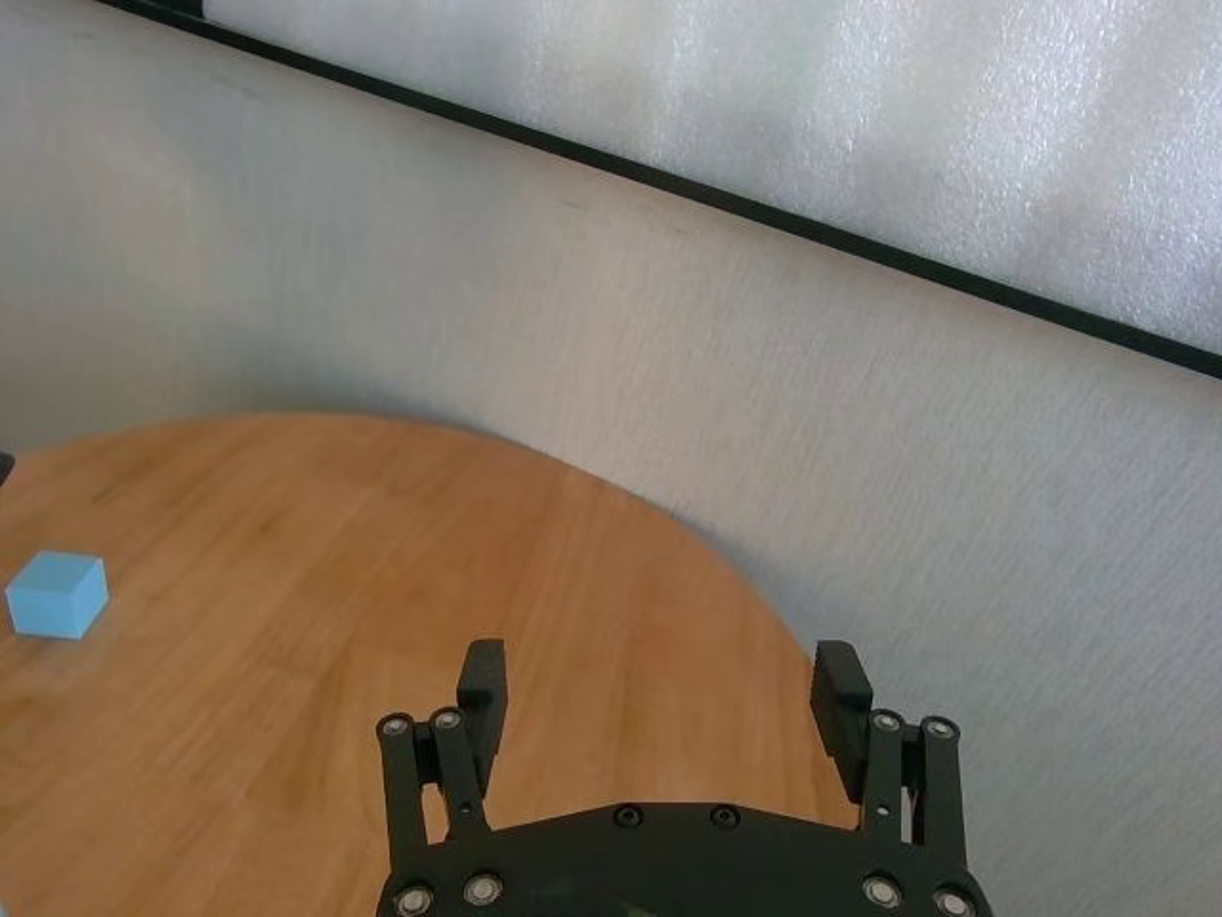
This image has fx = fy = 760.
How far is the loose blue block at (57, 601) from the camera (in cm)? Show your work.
Real size ≈ 4.4 cm
Endpoints: (54, 639), (61, 552)
Size in the image = √((61 − 54)² + (639 − 552)²) = 87 px
Distance = focal length × real size ÷ size in the image = 760 × 4.4 ÷ 87 = 38.4 cm
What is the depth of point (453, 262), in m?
0.596
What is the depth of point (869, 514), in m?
0.540
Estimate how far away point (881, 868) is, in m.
0.101
